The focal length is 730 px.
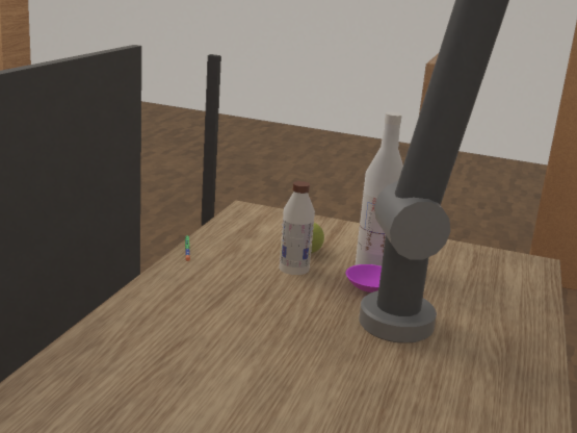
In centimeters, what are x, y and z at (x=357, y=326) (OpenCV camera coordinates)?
(11.2, 17.8, 118.7)

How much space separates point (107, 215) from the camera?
5.470 feet

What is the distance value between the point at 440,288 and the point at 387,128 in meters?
0.311

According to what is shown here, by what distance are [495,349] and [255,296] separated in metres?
0.408

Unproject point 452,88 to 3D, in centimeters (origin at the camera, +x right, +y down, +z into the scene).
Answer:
(23.4, -18.2, 103.3)

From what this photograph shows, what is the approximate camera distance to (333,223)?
1.617 metres

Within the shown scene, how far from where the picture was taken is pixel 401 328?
44.58 inches

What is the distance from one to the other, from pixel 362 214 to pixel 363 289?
0.152 metres

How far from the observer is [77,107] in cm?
147.7

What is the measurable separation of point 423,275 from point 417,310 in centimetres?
6.1

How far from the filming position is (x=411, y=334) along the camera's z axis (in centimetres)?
113.8

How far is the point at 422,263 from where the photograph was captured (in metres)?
1.131

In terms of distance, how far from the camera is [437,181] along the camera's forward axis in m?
1.079

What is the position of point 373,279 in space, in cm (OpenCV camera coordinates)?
(15.8, 11.6, 134.9)

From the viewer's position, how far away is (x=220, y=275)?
1329mm

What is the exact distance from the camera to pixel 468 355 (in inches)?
44.27

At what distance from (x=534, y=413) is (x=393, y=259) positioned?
0.990 ft
